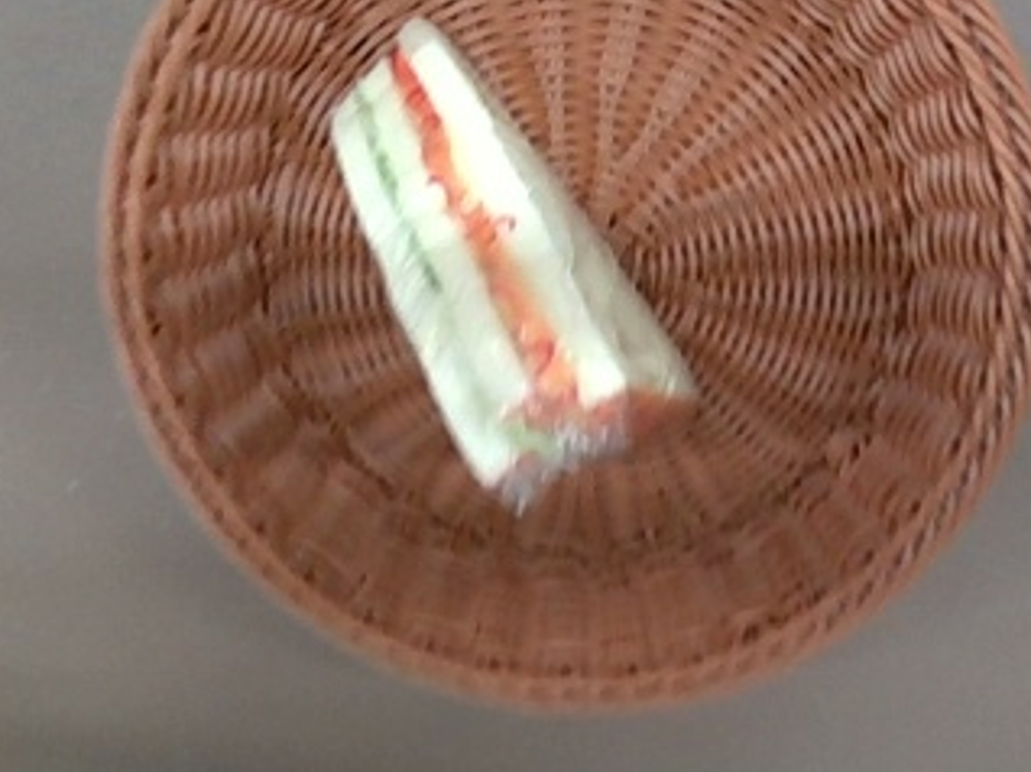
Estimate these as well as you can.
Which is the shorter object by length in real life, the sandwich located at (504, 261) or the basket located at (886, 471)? The sandwich.
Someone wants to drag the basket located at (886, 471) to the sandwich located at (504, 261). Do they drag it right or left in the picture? Left.
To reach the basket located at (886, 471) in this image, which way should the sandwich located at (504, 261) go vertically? Down.
